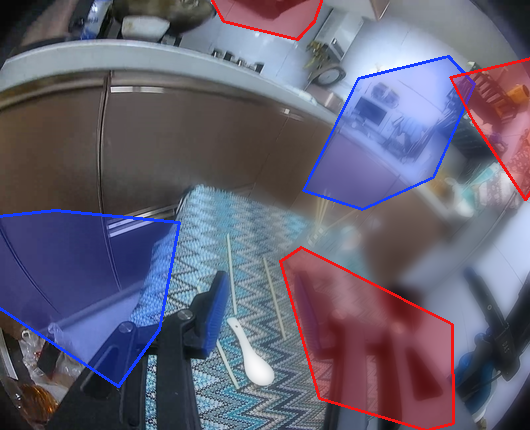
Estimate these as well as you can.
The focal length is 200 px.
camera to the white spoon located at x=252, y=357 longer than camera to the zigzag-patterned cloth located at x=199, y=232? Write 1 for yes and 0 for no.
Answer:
0
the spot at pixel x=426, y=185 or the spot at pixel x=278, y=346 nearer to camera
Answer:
the spot at pixel x=278, y=346
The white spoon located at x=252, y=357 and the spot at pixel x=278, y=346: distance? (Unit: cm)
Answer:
about 5.9 centimetres
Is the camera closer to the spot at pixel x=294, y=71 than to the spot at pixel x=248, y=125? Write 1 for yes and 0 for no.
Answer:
0
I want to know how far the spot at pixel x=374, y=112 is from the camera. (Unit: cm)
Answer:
about 128.2 centimetres
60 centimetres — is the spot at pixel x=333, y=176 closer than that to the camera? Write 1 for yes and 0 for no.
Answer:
0
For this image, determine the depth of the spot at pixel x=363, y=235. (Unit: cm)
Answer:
about 116.4 centimetres
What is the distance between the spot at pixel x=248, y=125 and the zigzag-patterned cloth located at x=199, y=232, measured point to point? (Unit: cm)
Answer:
about 32.3 centimetres
